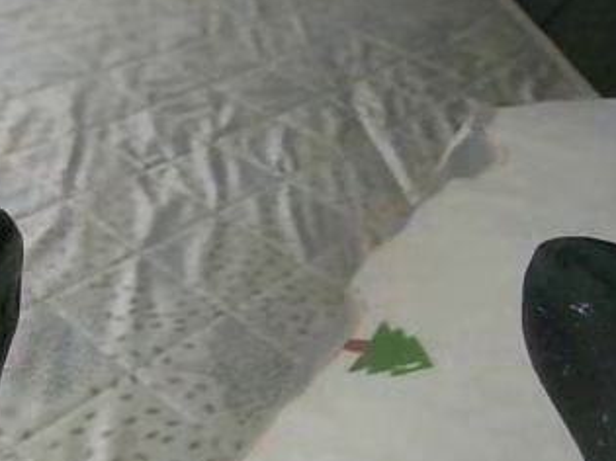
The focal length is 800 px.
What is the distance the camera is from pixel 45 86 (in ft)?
2.770

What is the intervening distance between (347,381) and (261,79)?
57.5 cm

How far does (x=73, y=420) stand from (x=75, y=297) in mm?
118

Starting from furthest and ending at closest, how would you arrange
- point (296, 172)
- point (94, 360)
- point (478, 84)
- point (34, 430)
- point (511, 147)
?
point (478, 84)
point (296, 172)
point (511, 147)
point (94, 360)
point (34, 430)

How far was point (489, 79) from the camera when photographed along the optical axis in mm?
1034

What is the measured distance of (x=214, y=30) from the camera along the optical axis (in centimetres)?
102.5

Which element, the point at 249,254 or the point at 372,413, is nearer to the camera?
the point at 372,413

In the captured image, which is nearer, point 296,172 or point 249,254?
point 249,254

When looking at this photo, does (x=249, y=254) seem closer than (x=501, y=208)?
No

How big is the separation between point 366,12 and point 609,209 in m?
0.711

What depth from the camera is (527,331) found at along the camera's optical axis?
0.360 feet

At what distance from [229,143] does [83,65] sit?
0.223 metres

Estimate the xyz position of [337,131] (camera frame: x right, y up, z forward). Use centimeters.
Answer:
(3.1, 10.8, 87.2)

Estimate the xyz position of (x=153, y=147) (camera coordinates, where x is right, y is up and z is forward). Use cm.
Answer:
(-15.6, 8.4, 78.6)

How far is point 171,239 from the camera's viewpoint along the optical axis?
677mm

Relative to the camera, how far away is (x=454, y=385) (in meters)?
0.407

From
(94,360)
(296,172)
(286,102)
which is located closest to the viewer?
(94,360)

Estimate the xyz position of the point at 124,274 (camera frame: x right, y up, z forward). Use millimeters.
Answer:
(-149, -36, 632)

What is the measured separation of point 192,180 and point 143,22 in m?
0.362

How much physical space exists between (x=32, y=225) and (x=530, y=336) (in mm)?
610

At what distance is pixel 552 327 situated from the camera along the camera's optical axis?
0.101 m

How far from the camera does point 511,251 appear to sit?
0.481 m

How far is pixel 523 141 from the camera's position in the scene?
2.035 ft
